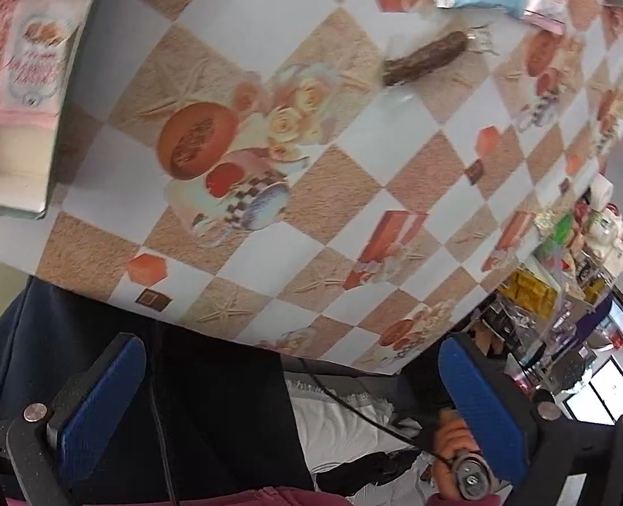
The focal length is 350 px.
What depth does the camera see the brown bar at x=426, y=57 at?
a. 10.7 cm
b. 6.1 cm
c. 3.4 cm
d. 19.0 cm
d
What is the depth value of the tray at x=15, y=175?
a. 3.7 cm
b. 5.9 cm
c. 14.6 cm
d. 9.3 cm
c
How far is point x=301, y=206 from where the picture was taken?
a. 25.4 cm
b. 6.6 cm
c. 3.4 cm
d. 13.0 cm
a
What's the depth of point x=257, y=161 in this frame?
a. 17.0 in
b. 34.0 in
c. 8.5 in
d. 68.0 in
c
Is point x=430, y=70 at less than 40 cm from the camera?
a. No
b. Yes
b
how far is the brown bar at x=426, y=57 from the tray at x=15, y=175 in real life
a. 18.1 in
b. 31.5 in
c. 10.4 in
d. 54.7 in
c
